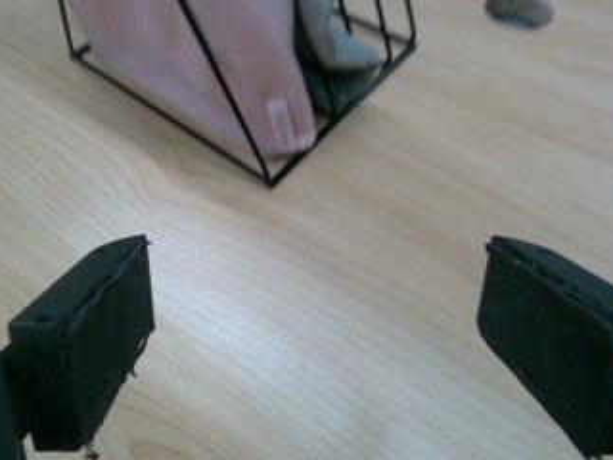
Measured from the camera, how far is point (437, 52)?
0.975 feet

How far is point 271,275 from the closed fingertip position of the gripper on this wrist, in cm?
9.7

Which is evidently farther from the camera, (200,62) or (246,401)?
(200,62)

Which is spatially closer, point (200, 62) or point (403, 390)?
point (403, 390)

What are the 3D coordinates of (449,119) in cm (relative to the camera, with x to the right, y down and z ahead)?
(8.8, -6.8, 26.3)

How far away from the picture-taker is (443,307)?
201 mm

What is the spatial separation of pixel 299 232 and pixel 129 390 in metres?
0.110

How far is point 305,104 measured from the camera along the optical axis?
0.220 m

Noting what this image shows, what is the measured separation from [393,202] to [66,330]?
0.192m

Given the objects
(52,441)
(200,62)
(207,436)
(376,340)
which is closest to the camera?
(52,441)

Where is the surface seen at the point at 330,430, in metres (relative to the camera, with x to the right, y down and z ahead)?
(0.010, 0.082, 0.171)

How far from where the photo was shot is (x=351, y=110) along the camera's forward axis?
0.872 feet

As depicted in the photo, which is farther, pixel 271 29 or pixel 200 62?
pixel 200 62

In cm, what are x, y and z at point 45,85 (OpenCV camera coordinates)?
(-18.1, -10.0, 27.5)

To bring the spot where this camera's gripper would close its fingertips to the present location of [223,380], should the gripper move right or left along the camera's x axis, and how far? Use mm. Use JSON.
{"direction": "left", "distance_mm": 38}

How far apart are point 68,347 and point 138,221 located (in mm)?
171

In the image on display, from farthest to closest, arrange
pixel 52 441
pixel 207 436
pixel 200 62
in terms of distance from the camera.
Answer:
pixel 200 62, pixel 207 436, pixel 52 441

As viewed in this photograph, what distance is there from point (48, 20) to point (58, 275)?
232mm

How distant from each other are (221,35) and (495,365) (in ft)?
0.619

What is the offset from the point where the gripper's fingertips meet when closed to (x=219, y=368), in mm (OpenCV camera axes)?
(-40, 56, 71)

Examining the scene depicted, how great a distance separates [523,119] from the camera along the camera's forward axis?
264mm

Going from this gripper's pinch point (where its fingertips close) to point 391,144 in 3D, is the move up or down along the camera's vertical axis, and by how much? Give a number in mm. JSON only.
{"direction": "up", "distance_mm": 57}

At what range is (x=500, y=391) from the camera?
181 millimetres

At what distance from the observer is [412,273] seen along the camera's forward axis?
0.210 meters

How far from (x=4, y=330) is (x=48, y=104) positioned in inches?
6.15

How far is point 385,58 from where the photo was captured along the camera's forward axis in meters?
0.291

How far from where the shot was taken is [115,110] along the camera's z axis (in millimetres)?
264
